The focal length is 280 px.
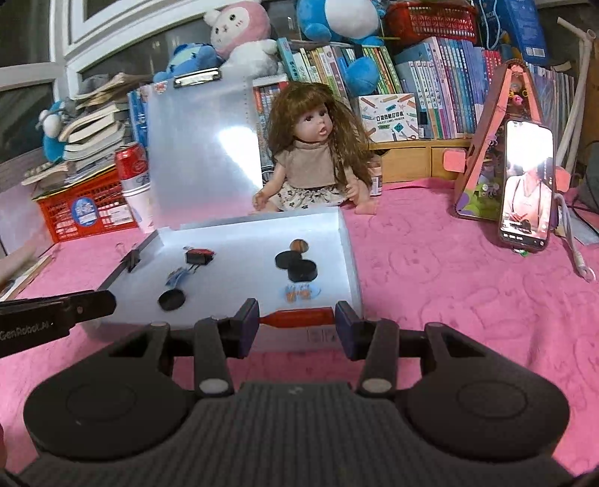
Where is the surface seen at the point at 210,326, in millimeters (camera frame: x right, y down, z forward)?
(-28, 29, 86)

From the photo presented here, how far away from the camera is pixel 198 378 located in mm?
58

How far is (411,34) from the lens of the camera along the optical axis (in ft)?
1.458

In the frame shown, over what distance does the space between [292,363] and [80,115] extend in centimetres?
75.4

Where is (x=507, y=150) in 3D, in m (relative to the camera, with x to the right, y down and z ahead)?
(0.269, -0.113, 0.268)

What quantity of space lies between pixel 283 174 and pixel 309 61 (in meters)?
0.258

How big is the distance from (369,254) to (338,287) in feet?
0.251

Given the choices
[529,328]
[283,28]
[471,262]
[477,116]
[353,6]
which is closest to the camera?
[529,328]

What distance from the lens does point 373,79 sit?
45.0cm

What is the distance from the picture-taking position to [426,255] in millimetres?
310

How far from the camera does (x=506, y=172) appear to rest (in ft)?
0.890

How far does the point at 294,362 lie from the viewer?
205 mm

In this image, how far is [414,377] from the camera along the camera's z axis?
164 mm

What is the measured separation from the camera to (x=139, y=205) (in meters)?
0.481

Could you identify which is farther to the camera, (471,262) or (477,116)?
(477,116)

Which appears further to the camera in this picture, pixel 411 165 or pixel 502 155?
pixel 411 165

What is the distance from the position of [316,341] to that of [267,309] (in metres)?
0.075

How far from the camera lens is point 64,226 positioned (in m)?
0.570

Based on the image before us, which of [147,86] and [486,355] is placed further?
[147,86]

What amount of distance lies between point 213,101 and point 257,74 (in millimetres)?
100

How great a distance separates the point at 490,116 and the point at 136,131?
63.9 centimetres

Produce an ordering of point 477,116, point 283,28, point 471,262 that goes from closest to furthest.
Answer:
point 471,262, point 477,116, point 283,28

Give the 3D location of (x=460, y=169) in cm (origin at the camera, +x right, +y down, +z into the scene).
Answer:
(25.7, -11.0, 37.5)
